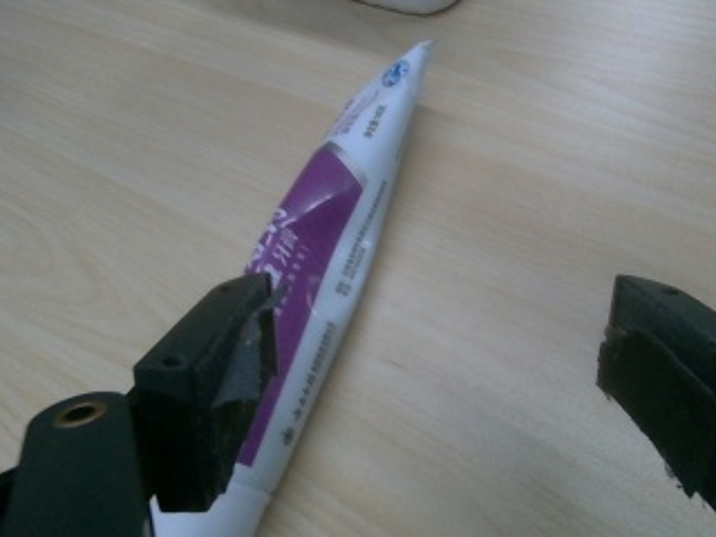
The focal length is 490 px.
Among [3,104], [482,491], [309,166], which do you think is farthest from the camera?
[3,104]

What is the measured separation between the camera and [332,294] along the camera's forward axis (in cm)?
15.7

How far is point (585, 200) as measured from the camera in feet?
0.587

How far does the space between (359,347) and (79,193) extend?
0.514ft

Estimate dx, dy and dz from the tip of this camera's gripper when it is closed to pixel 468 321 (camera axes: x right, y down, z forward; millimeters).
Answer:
(20, 11, 52)

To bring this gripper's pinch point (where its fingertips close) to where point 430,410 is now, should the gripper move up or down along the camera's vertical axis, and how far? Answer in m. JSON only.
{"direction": "down", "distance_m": 0.038}

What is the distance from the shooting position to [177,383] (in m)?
0.065

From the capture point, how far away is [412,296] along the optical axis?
17.2cm

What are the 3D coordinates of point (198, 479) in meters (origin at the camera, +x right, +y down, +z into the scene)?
(-0.021, 0.029, 0.067)

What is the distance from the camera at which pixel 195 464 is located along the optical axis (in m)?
0.067

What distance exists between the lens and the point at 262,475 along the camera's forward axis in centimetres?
13.4

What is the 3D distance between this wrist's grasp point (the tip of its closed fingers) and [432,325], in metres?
0.056

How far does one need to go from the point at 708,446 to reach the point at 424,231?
12.8cm

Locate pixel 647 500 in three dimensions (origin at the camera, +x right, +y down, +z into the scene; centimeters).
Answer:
(7.9, 6.4, 12.7)

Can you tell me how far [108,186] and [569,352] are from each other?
209 millimetres

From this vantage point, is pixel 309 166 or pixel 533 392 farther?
pixel 309 166

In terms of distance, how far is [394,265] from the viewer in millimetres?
180

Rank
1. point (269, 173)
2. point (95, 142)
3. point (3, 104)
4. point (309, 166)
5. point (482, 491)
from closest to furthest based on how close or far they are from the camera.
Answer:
point (482, 491) < point (309, 166) < point (269, 173) < point (95, 142) < point (3, 104)

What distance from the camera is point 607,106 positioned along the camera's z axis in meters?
0.201

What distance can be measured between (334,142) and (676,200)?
12.9 cm

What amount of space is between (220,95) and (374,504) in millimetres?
206

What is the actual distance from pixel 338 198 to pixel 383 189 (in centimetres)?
1.7

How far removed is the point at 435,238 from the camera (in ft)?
0.601

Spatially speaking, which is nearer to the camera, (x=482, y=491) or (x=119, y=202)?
(x=482, y=491)

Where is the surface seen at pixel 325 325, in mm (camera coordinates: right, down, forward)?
(-10, 18, 151)

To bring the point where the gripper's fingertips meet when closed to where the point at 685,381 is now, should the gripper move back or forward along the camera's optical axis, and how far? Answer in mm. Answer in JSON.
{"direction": "back", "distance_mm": 41}

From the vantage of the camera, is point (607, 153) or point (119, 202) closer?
point (607, 153)
